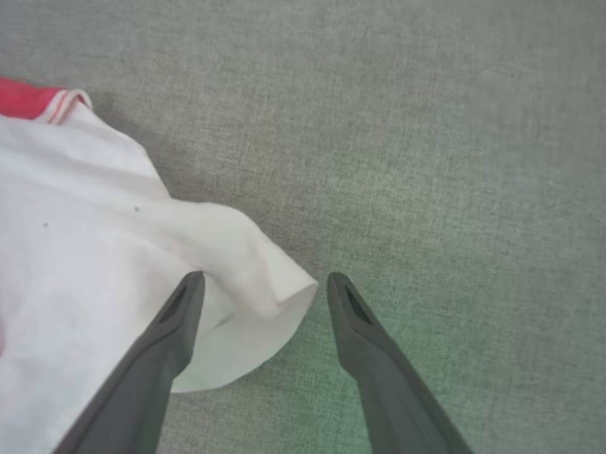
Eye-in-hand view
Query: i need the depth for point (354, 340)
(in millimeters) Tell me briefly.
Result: Roughly 83 millimeters from the viewpoint.
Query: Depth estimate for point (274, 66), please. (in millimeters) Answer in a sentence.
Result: It's roughly 139 millimeters from the lens.
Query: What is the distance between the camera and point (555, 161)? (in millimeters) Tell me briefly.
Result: Depth: 141 millimeters.
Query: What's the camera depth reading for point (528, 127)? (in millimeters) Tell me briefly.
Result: Somewhere near 143 millimeters.
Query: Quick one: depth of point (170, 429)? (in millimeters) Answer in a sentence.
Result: It's about 111 millimeters away.
